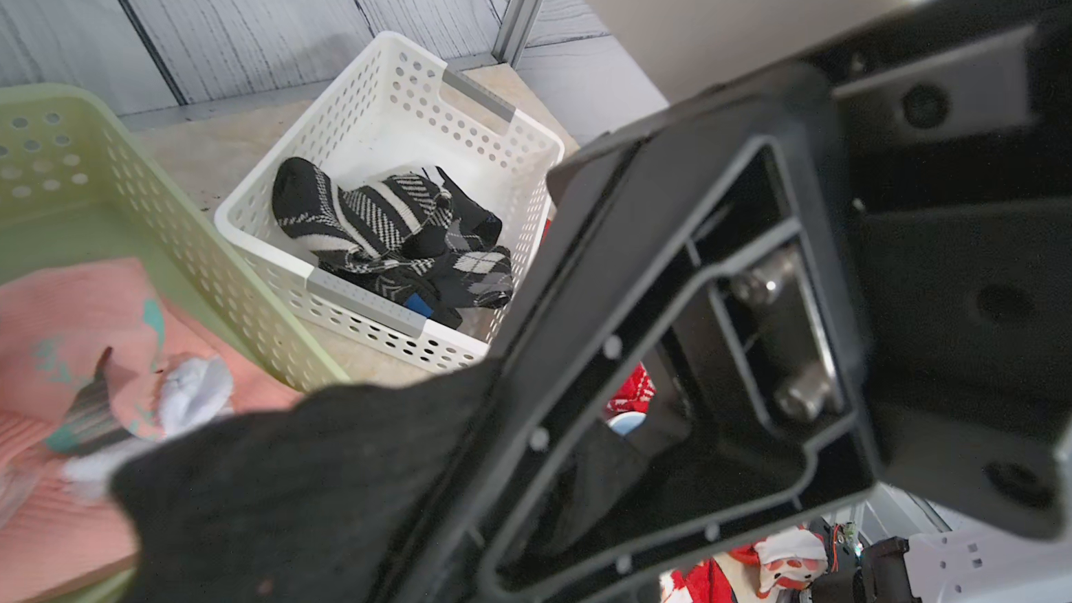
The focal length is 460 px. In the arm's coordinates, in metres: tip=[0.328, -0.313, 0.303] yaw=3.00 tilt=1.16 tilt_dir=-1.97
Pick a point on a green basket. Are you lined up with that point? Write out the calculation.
Green basket: pixel (47, 128)
Going straight down, the gripper lands at: (580, 591)
Offset right in the image ≈ -0.257 m
Offset up in the image ≈ 0.248 m
Image right, in the arm's axes = (cos(yaw), sin(yaw)) = (cos(3.00), sin(3.00)) = (-0.990, 0.141)
Image up, in the arm's axes = (-sin(yaw), cos(yaw)) = (-0.141, -0.990)
Move = offset right × image right + offset up × image up = -0.257 × (-0.990, 0.141) + 0.248 × (-0.141, -0.990) = (0.219, -0.282) m
Target = tip + move = (0.328, -0.313) + (0.219, -0.282) = (0.547, -0.595) m
Length of the move = √(0.219² + (-0.282)²) = 0.357 m
Lined up (within 0.02 m)? 0.357 ≥ 0.02, so no
